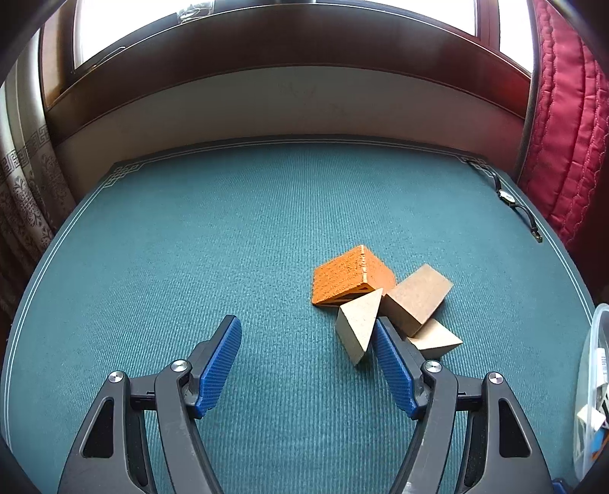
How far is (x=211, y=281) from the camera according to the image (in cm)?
15.9

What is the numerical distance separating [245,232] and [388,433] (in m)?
0.18

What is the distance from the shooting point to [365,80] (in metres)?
0.28

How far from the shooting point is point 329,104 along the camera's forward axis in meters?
0.31

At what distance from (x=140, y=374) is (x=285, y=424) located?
0.10 metres

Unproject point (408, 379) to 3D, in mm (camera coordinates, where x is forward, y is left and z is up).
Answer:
(67, -36, -42)

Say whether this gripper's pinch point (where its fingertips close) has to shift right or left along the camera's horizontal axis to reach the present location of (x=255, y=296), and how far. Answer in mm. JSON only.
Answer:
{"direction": "left", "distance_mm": 32}

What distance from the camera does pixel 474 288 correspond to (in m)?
0.15

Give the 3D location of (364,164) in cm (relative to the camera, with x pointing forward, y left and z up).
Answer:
(27.3, -7.5, 11.7)

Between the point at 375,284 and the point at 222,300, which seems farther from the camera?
the point at 222,300

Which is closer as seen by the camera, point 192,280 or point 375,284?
point 375,284

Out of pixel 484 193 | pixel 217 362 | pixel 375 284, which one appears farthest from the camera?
pixel 484 193

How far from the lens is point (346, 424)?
9.8 centimetres

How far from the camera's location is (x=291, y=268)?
0.17 m

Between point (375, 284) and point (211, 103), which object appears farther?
point (211, 103)

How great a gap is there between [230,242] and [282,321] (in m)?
0.08

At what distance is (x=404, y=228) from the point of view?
19.5 cm

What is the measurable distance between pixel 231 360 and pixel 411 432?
0.10 m

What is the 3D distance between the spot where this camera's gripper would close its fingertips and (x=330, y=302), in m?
0.02

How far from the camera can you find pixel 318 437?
0.09 m

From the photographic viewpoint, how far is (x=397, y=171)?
0.27 m

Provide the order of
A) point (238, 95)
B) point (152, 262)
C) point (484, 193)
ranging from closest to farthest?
point (152, 262)
point (484, 193)
point (238, 95)

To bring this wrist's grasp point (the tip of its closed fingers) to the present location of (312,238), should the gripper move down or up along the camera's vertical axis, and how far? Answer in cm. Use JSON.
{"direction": "up", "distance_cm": 5.0}

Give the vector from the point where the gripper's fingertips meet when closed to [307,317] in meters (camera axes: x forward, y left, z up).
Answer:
(0.011, -0.002, -0.003)

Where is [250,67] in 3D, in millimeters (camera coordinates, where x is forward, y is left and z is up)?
(256, 80, 279)

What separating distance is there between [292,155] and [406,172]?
5.87 inches

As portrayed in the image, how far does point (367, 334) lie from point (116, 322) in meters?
0.18
